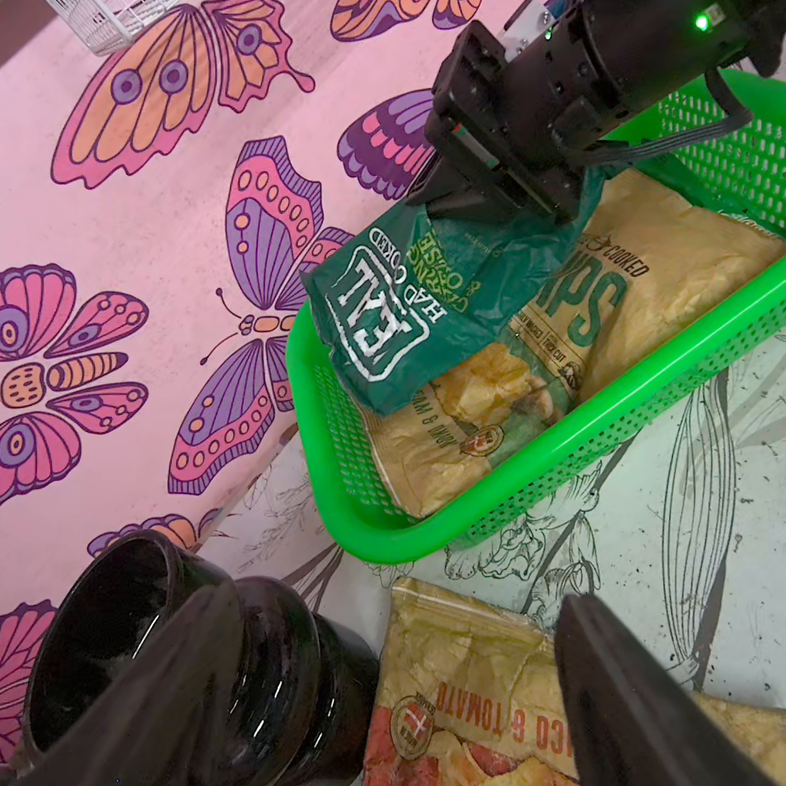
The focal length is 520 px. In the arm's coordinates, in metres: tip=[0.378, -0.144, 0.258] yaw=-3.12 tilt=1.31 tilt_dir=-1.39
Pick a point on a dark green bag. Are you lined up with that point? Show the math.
Dark green bag: pixel (419, 293)
Spot straight below the gripper: (676, 783)
Offset right in the image ≈ -0.038 m
Offset up in the image ≈ 0.190 m
Image right, in the arm's axes = (cos(yaw), sin(yaw)) = (cos(-3.12), sin(-3.12)) = (-1.000, -0.022)
Image up, in the arm's axes = (-sin(yaw), cos(yaw)) = (0.022, -1.000)
Move = offset right × image right + offset up × image up = -0.038 × (-1.000, -0.022) + 0.190 × (0.022, -1.000) = (0.042, -0.189) m
Goal = tip + move = (0.378, -0.144) + (0.042, -0.189) = (0.420, -0.333) m
Distance to move = √(0.042² + (-0.189)²) = 0.194 m
Lined up (within 0.02 m)? 0.194 ≥ 0.02, so no
